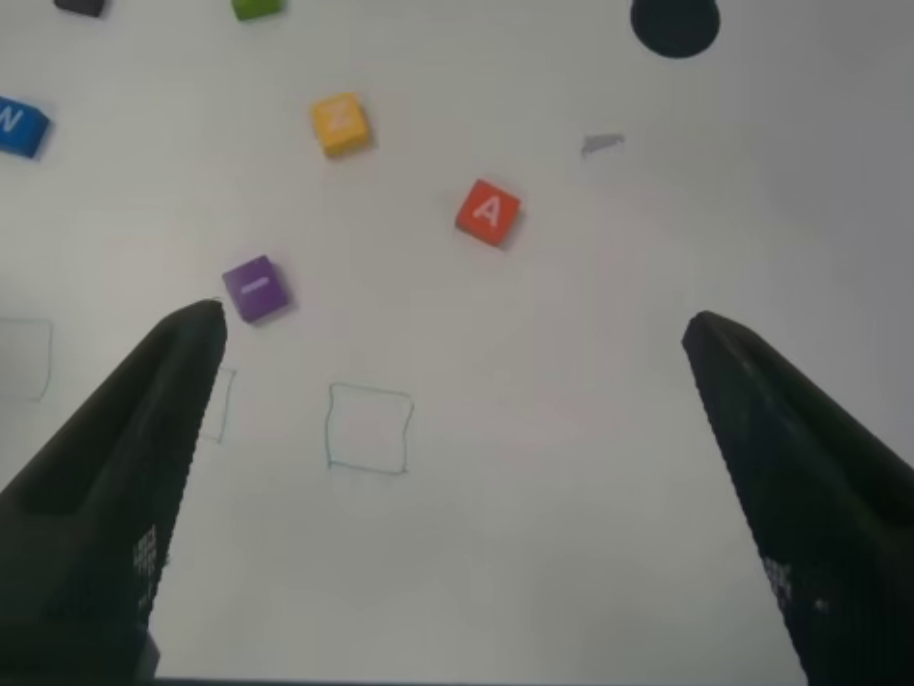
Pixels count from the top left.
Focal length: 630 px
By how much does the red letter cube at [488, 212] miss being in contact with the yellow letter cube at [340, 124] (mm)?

72 mm

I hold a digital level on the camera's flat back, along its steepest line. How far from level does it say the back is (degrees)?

11 degrees

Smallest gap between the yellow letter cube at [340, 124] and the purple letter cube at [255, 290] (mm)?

75 mm

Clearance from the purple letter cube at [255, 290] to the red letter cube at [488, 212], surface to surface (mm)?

111 mm

